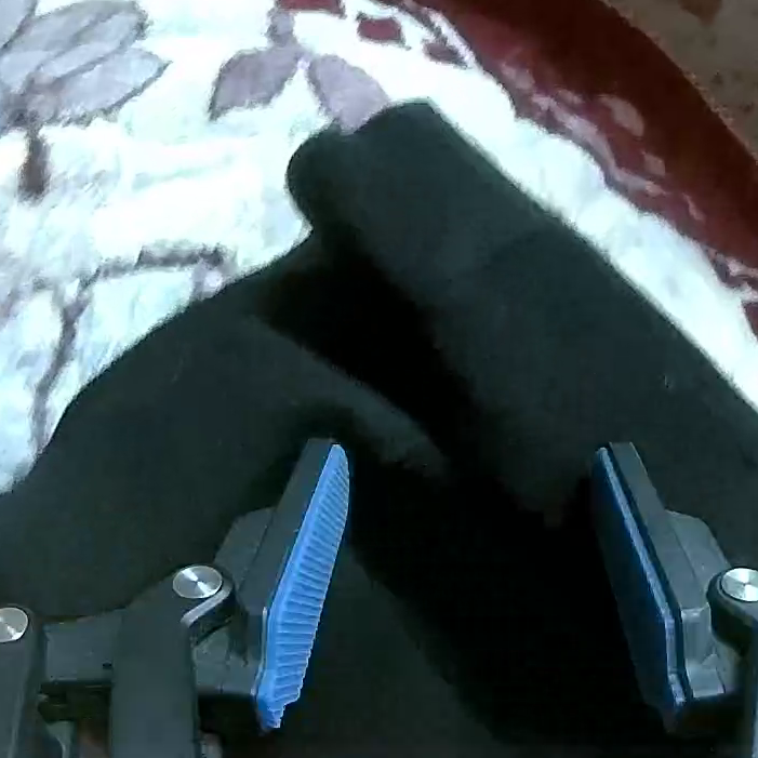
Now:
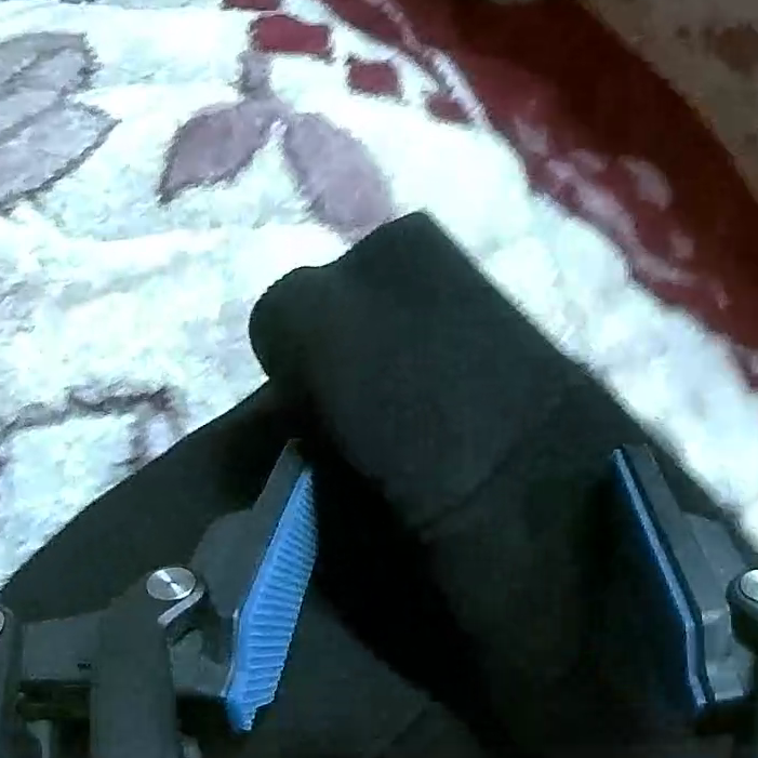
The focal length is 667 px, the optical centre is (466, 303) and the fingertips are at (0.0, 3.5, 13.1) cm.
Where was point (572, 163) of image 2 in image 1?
[553, 97]
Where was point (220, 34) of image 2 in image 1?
out of view
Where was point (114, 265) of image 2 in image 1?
[175, 161]
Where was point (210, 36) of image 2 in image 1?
out of view
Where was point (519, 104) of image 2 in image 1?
[505, 51]
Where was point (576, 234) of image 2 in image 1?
[557, 146]
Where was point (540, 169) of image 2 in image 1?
[524, 100]
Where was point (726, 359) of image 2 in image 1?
[699, 259]
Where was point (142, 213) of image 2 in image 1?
[196, 125]
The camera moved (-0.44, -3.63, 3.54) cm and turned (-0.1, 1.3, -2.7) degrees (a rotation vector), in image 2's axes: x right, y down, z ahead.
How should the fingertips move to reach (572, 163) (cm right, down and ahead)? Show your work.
In image 1: (553, 97)
Lens distortion: too large to triangulate
Estimated depth ~ 24.4 cm
Right of the camera = (x - centre x) * depth / focal length = (572 - 466) * 24.4 / 667 = 3.9 cm
Down from the camera = (y - centre y) * depth / focal length = (163 - 303) * 24.4 / 667 = -5.1 cm
Offset = (right, down, depth) - fingertips = (3.9, -5.1, 24.4) - (0.0, 3.5, 13.1) = (3.9, -8.6, 11.3) cm
Would closing now pinch that exact spot? no
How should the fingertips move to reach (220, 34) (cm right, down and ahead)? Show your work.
In image 1: out of view, so can't triangulate
Estimated depth ~ 19.4 cm
Right of the camera ~ -8.0 cm
Down from the camera ~ -8.8 cm
Offset = (right, down, depth) - fingertips = (-8.0, -8.8, 19.4) - (0.0, 3.5, 13.1) = (-8.0, -12.3, 6.3) cm
Would closing now pinch that exact spot? no
